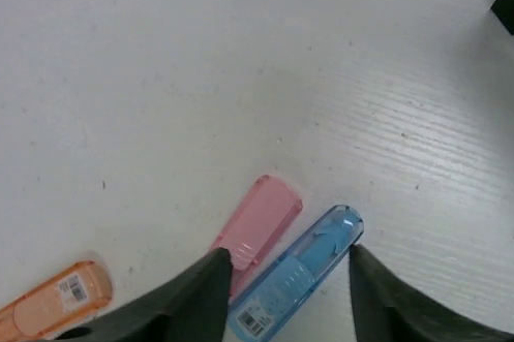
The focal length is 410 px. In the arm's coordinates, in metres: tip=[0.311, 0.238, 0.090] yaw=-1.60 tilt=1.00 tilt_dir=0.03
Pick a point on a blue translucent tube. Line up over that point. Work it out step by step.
Blue translucent tube: at (296, 274)
Spot straight below the gripper: (303, 255)
Error right in the picture ≈ -0.003 m
Error up in the picture ≈ -0.009 m
Picture right, in the arm's axes = (cos(yaw), sin(yaw)) = (cos(-1.60), sin(-1.60)) = (-0.029, -1.000)
Picture up, in the arm's axes = (-sin(yaw), cos(yaw)) = (1.000, -0.029)
Move = error right × picture right + error up × picture up = -0.003 × (-0.029, -1.000) + (-0.009) × (1.000, -0.029) = (-0.009, 0.003) m
Goal = tip + move = (0.311, 0.238) + (-0.009, 0.003) = (0.302, 0.241) m
Length of the move = √((-0.009)² + 0.003²) = 0.009 m
Lined up to begin with (within 0.02 m)? 0.009 < 0.02, so yes
